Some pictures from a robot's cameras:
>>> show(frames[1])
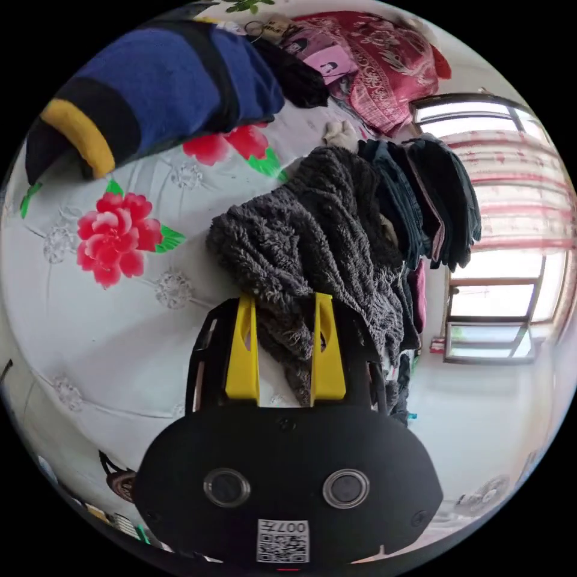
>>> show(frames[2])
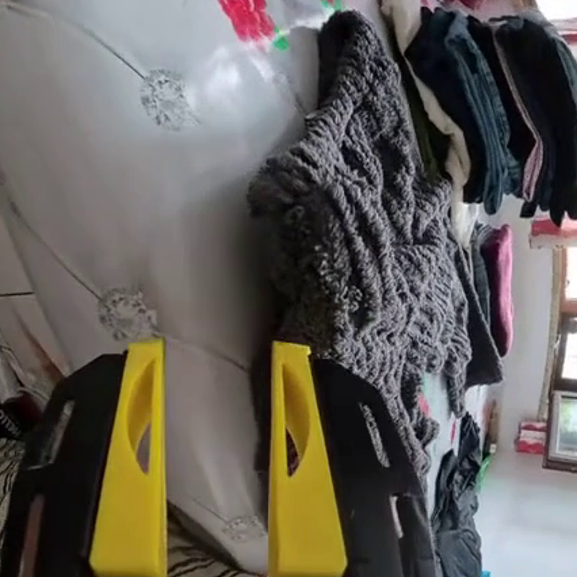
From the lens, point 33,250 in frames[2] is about 227 millimeters away.
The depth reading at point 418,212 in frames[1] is 343 millimeters.
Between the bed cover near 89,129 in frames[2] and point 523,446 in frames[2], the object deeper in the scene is point 523,446 in frames[2].
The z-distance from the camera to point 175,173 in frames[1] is 122 millimeters.
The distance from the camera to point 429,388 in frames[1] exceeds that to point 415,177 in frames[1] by 1391 millimeters.
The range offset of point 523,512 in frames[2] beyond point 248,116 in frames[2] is 1856 millimeters.
